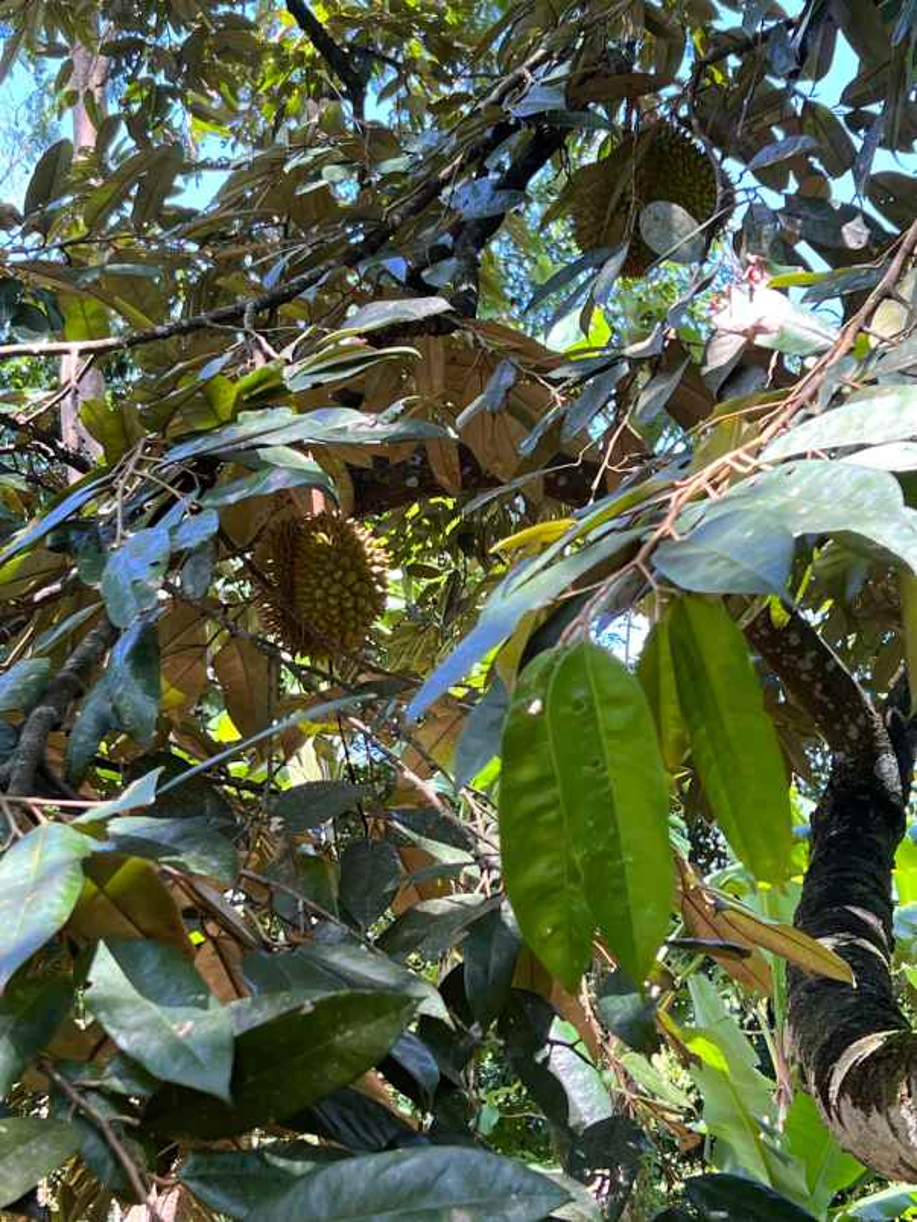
distance camera the durian fruit at (640, 187)
Give it in cm.

202 cm

Which of these two is further from the camera: the spot at (303, 573), the spot at (567, 747)?

the spot at (303, 573)

If you measured straight from the spot at (303, 573) to the durian fruit at (640, 187) with a ruler, what would you get? Give it in cm.

66 cm

Which is farther from the spot the photo was taken from, the spot at (326, 426) or the spot at (572, 683)?

the spot at (326, 426)

How far is the spot at (572, 683) from the spot at (567, 747)? Give it in cm.

4 cm

